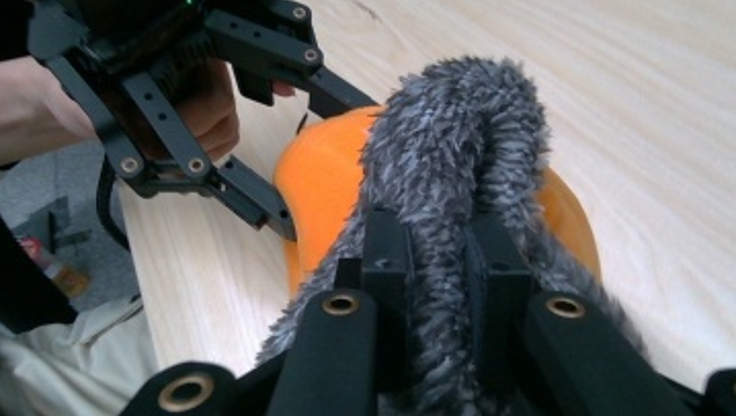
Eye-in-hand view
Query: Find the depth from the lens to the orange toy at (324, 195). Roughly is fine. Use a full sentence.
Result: Relative to the camera, the orange toy at (324, 195) sits at a depth of 12 cm.
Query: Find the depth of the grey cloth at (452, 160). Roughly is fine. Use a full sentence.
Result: Relative to the camera, the grey cloth at (452, 160) sits at a depth of 9 cm.
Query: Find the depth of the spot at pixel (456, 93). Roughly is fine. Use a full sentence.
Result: Relative to the camera, the spot at pixel (456, 93) sits at a depth of 10 cm.
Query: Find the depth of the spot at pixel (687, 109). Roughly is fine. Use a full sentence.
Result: Relative to the camera, the spot at pixel (687, 109) sits at a depth of 27 cm.
